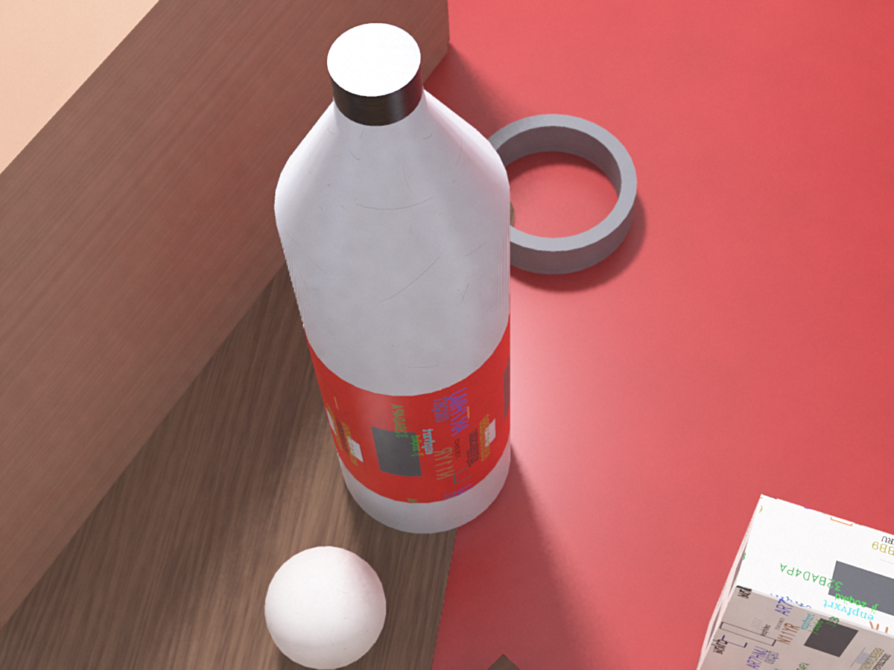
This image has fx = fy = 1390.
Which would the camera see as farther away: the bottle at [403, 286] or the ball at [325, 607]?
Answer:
The ball is further away.
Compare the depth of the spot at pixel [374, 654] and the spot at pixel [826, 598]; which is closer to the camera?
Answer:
the spot at pixel [826, 598]
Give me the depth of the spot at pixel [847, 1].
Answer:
Somewhere near 862mm.
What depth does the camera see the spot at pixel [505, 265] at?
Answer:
Close to 537mm.
